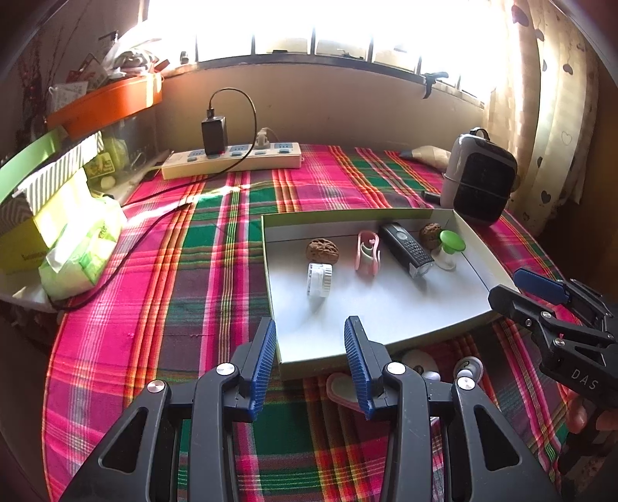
foreground pick, the pink clip at [368, 250] vs the shallow white box tray at [386, 309] ... shallow white box tray
camera range to the white round cap at [319, 279] (centimetres) ... 18.3
the power strip at [232, 158] z-depth (centimetres) ... 35.6
camera range to the spot at [115, 195] (centimetres) ... 32.5
